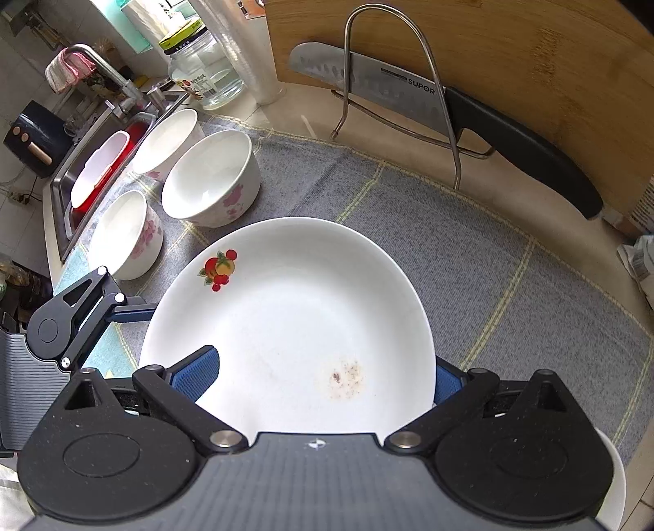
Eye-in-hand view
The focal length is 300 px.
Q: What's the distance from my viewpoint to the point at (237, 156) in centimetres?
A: 28.7cm
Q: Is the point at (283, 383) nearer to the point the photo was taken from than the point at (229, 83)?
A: Yes
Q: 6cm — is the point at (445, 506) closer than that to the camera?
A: Yes
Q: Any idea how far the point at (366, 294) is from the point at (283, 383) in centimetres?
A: 6.4cm
